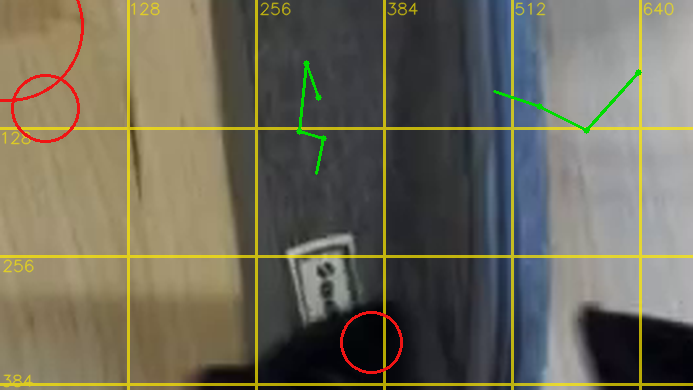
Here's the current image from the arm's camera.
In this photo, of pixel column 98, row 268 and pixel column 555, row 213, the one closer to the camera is pixel column 98, row 268.
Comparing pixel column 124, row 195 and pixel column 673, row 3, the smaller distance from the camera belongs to pixel column 124, row 195.
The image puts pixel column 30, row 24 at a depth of 27.2 centimetres.
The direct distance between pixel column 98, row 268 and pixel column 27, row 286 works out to 2.0 centimetres.
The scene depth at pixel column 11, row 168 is 26.2 centimetres.
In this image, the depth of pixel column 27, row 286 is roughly 25.6 centimetres.
